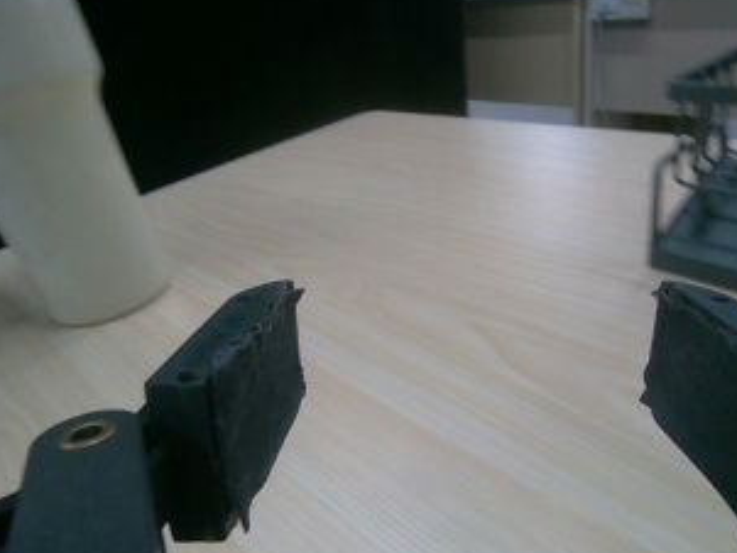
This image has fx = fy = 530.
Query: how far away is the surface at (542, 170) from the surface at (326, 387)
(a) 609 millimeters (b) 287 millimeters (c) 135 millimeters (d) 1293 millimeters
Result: (b) 287 millimeters
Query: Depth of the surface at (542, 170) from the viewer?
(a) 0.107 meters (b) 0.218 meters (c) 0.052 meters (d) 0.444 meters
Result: (d) 0.444 meters
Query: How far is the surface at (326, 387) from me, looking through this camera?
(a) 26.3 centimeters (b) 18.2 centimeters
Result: (a) 26.3 centimeters
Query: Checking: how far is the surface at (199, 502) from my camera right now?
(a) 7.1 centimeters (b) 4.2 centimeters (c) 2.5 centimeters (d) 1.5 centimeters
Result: (a) 7.1 centimeters
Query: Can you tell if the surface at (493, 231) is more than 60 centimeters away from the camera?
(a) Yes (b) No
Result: (b) No
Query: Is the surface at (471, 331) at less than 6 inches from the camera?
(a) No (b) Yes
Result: (a) No
